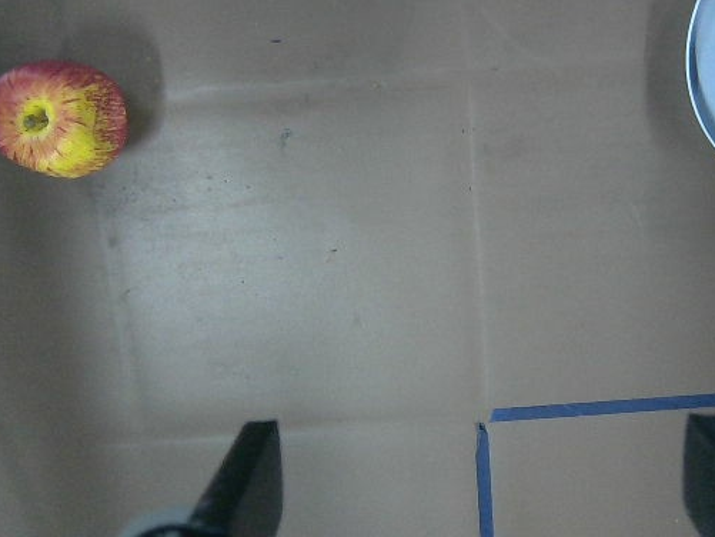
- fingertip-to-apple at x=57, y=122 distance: 12.7 inches
